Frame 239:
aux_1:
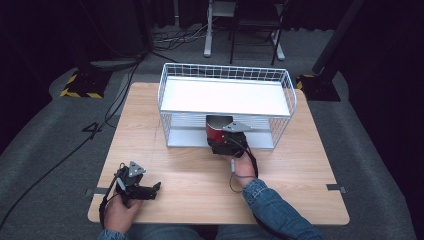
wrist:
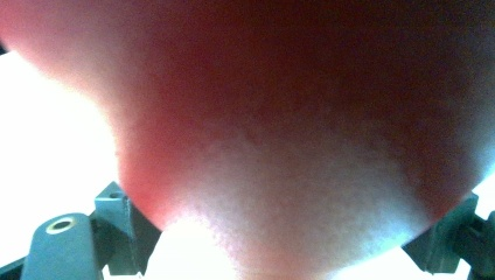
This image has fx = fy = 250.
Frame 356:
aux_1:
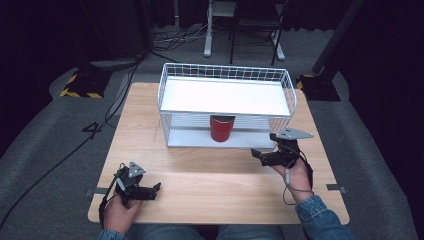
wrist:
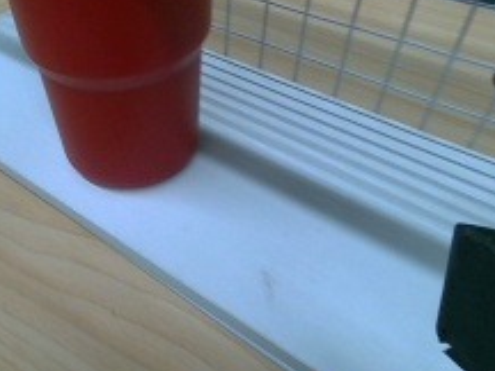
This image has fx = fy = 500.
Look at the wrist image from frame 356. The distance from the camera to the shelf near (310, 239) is 231 millimeters.
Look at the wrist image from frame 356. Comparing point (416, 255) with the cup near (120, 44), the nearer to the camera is the cup near (120, 44).
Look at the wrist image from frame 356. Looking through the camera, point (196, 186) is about 248 millimeters away.
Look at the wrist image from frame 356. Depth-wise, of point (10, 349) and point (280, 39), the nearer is point (10, 349).
